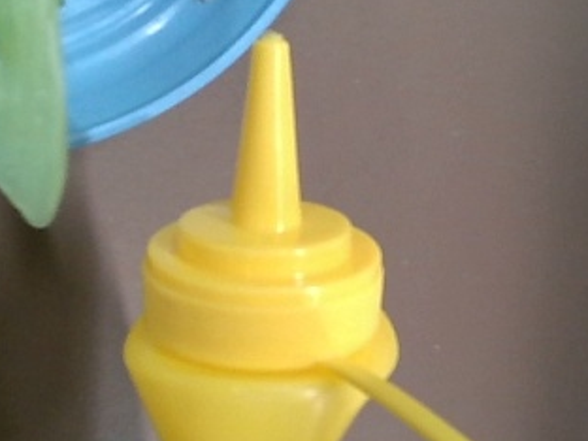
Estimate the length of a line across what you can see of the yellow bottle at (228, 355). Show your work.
Real size ≈ 3.6 cm
Endpoints: (140, 320), (359, 409)
Size in the image = √((359 - 140)² + (409 - 320)²) = 236 px
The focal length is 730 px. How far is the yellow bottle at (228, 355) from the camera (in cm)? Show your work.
Depth = focal length · real size / size in the image = 730 · 3.6 / 236 = 11.1 cm
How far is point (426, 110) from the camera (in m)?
0.271
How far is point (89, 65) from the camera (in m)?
0.168
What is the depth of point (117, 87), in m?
0.168
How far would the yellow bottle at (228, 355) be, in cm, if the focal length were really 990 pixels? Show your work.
Depth = focal length · real size / size in the image = 990 · 3.6 / 236 = 15.1 cm
